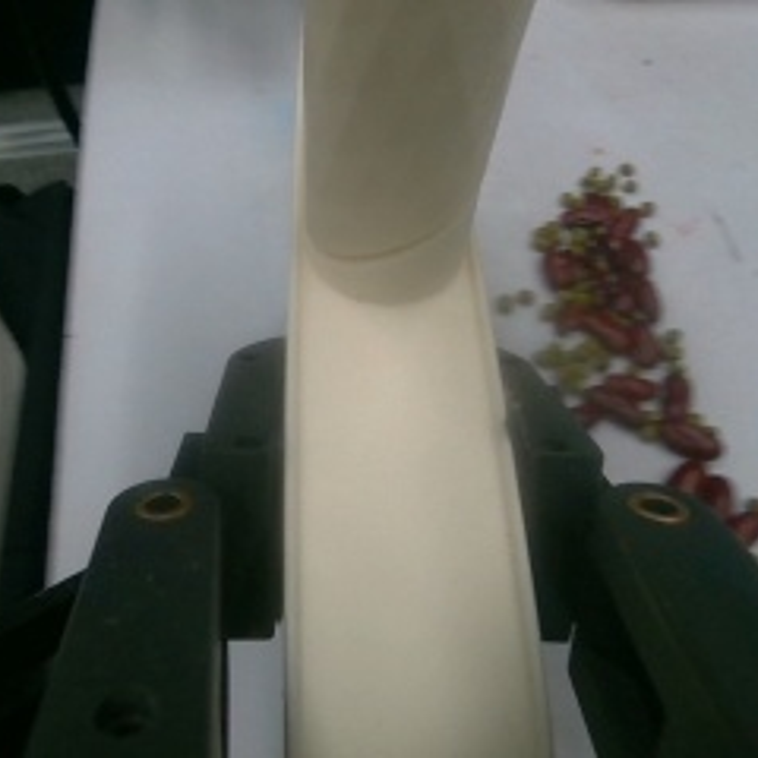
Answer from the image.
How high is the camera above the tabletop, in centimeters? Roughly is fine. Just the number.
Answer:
16
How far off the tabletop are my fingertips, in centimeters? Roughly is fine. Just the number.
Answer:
6
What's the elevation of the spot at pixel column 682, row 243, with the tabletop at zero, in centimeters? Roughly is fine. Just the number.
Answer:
0
